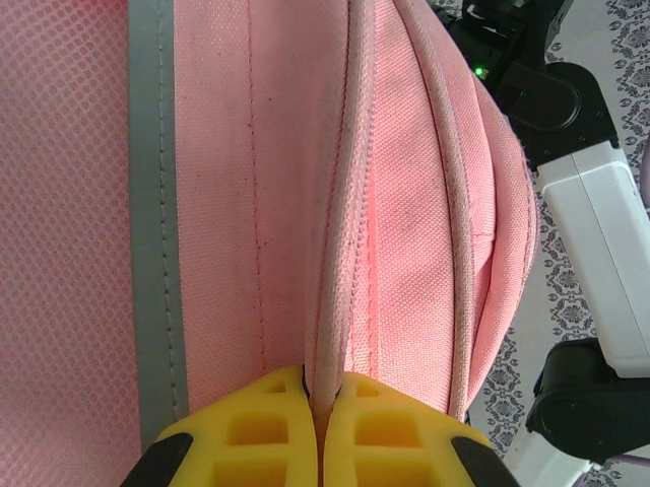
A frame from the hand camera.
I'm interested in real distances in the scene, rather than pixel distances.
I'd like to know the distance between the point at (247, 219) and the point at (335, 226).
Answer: 28 millimetres.
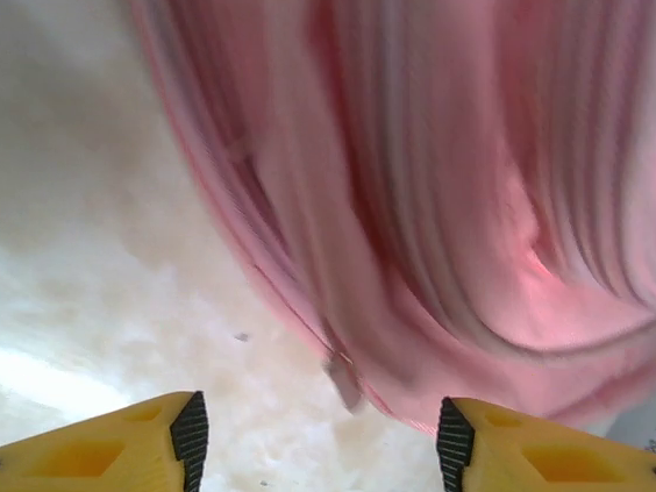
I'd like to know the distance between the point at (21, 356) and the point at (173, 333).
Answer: 46 millimetres.
